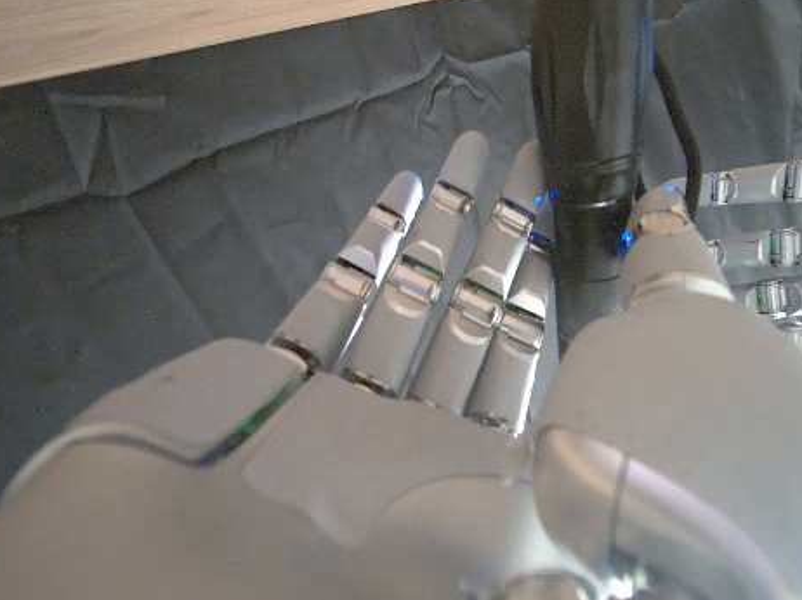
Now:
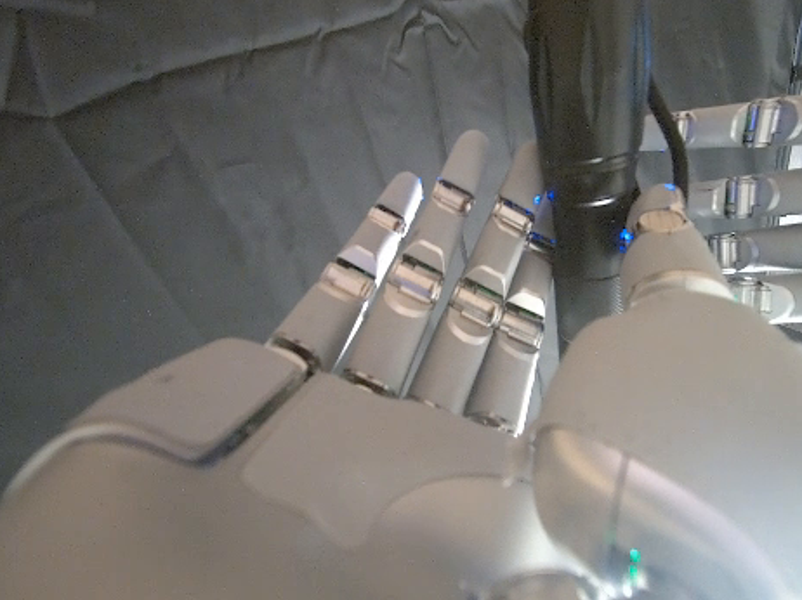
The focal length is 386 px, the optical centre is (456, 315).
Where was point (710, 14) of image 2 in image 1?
[727, 50]
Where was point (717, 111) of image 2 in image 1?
[757, 171]
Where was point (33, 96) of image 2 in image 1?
[111, 179]
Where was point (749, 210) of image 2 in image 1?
[795, 259]
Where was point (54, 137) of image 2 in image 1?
[127, 213]
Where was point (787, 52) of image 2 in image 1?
out of view
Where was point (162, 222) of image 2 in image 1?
[216, 282]
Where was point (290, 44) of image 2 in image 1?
[331, 114]
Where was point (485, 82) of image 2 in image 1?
[510, 132]
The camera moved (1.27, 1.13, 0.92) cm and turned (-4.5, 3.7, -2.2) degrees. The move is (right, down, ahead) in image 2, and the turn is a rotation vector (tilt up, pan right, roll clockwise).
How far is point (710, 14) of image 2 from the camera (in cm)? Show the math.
Match in image 1: (727, 50)
Lens distortion: small, but non-square pixels can throw off triangulation
Depth: about 64.0 cm
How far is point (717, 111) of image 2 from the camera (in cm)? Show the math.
Match in image 1: (757, 171)
Lens distortion: small, but non-square pixels can throw off triangulation
Depth: about 16.8 cm
